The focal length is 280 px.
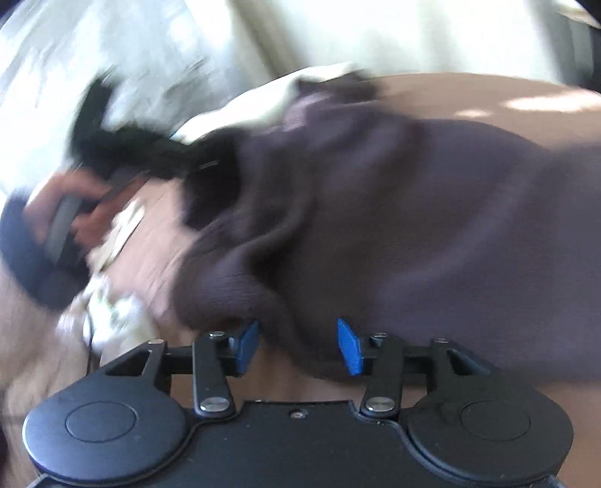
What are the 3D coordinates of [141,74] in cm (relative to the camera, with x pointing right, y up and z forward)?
(-61.6, 73.6, 80.5)

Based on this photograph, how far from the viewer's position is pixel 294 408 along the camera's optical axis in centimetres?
5.7

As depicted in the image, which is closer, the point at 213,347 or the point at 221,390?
the point at 221,390

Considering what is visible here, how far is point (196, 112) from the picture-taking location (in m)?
1.049

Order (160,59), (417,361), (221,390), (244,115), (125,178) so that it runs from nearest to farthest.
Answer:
(221,390) → (417,361) → (125,178) → (244,115) → (160,59)

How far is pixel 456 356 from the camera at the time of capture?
0.078 meters

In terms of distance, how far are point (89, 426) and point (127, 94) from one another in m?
1.167

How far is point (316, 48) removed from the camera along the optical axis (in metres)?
0.792

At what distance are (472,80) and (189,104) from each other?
1071 mm

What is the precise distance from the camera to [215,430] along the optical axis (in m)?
0.049

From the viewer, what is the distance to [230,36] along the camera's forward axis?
0.903 m

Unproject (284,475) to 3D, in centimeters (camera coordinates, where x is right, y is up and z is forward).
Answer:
(-0.2, -3.8, 3.8)

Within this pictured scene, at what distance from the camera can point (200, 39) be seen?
91.8 centimetres

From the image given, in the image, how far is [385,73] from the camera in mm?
715

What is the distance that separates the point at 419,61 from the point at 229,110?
0.571 m

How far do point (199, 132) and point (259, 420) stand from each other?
574 millimetres

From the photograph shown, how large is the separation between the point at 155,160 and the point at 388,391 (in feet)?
0.945

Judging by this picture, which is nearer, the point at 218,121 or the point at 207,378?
the point at 207,378

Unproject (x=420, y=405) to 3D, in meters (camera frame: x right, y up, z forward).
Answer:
(0.029, -0.034, 0.054)

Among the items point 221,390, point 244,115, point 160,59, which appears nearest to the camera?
point 221,390

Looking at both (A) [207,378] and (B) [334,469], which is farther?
(A) [207,378]

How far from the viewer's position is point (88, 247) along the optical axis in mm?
243

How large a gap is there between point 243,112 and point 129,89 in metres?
0.692
